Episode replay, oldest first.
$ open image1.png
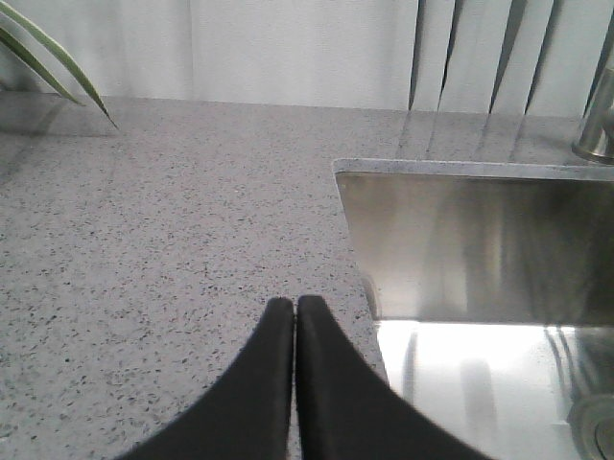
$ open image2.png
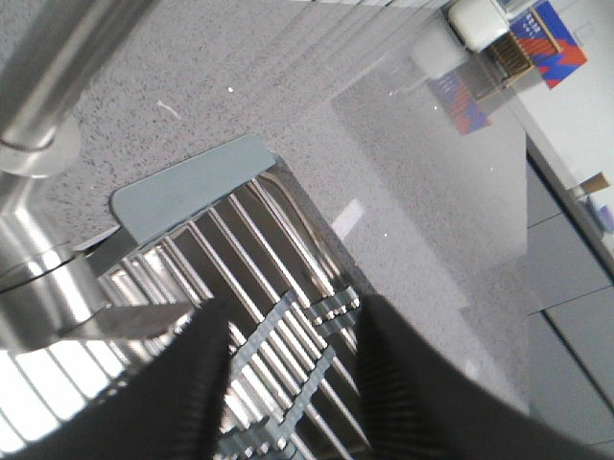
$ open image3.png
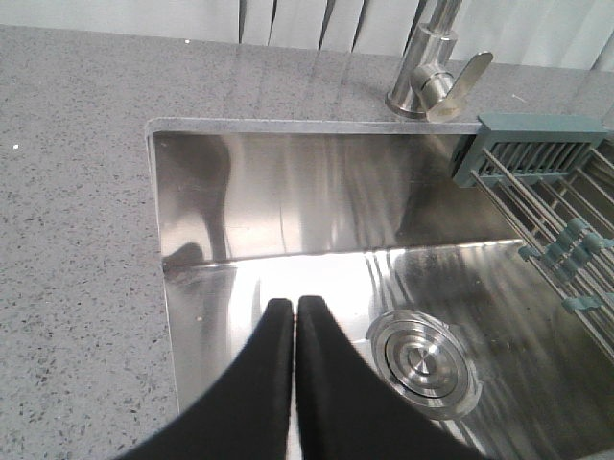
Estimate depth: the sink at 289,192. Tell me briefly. About 21.5 inches.
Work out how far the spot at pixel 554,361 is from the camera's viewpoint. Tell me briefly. Around 23.6 inches.
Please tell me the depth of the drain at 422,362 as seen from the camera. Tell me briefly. Depth: 22.0 inches.
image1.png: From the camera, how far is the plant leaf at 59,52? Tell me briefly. Roughly 16.3 inches from the viewpoint.
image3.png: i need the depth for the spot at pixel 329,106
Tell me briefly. I'd estimate 20.8 inches.
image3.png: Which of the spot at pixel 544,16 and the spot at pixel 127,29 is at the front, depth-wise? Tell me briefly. It's the spot at pixel 127,29.
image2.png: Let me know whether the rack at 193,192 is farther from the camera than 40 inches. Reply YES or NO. NO
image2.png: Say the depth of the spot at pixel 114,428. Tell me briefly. That's 2.5 inches.
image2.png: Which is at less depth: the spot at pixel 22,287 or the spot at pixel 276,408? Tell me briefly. The spot at pixel 22,287 is closer to the camera.
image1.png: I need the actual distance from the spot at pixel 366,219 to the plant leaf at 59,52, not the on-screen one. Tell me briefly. Around 12.9 inches.
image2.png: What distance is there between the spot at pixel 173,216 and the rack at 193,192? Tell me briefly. I get 1.3 inches.
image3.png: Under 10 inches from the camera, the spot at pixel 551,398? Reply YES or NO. NO
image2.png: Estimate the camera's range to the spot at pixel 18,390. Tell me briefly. It's 10.0 inches away.
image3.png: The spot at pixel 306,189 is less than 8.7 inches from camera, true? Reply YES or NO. NO
